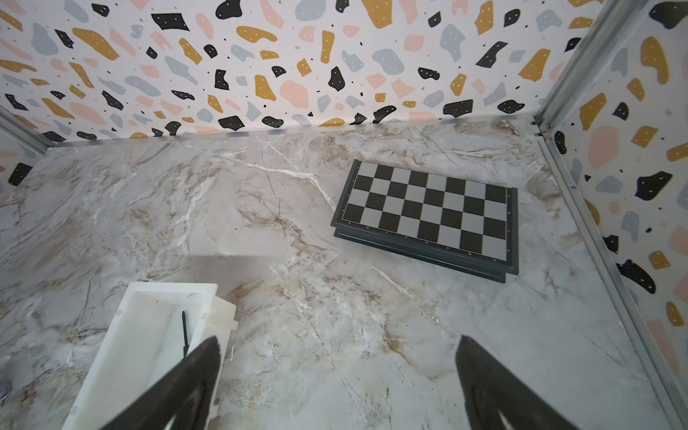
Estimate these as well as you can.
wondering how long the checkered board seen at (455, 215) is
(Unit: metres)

approx. 0.242m

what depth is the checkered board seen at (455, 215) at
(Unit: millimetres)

approx. 341mm

